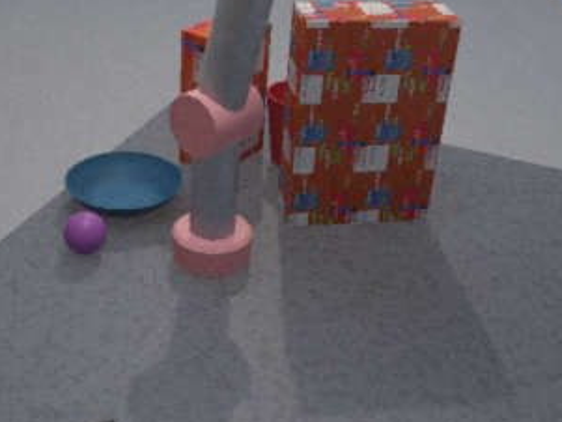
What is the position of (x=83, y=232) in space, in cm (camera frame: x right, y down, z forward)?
(-19.4, 2.0, 82.6)

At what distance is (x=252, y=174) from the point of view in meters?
1.018

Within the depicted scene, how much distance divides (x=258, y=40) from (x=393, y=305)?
0.942 feet

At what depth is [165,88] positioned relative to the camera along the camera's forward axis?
2834mm

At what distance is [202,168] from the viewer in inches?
31.09

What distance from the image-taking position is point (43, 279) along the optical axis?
81.4cm

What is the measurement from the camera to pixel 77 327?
2.488 ft

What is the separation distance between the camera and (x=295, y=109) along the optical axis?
86.2 cm

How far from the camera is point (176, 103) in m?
0.764

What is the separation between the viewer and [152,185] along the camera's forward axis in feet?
3.166

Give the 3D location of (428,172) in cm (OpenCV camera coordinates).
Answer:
(16.0, -4.3, 92.4)

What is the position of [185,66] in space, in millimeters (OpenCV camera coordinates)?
(-110, -167, 962)

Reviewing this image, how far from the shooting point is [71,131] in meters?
2.518
